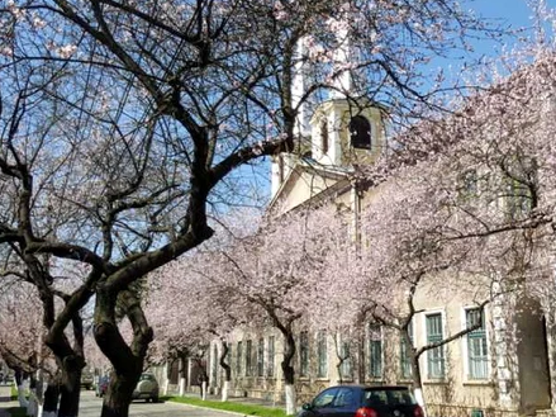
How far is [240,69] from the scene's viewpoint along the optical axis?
7.40 metres

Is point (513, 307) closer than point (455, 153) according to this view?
No

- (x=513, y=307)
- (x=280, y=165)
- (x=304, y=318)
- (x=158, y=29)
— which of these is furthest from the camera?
(x=304, y=318)

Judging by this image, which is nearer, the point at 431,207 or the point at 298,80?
the point at 298,80

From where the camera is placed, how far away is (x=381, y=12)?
681 cm

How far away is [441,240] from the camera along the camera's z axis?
13.3 meters

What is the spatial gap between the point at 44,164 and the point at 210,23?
25.2 feet

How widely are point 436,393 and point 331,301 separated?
5058 mm

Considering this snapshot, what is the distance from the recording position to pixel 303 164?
29.4 feet

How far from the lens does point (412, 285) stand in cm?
1731

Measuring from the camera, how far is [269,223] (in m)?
26.5

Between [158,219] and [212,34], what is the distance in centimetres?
669

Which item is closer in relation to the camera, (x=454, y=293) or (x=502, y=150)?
(x=502, y=150)

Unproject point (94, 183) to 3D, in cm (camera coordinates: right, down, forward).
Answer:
(-331, -46, 1300)

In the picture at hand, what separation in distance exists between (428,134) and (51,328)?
7188 mm

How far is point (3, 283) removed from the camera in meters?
20.3

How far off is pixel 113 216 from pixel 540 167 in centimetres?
730

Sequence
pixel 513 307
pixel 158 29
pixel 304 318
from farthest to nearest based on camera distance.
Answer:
pixel 304 318 > pixel 513 307 > pixel 158 29

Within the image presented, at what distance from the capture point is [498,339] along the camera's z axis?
1929cm

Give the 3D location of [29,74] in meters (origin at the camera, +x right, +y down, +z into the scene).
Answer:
(-2.80, -1.52, 8.15)

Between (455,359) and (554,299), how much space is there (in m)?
5.82

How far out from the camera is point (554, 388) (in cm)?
1728

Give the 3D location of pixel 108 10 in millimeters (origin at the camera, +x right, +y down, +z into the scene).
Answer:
(-1806, -2108, 7649)
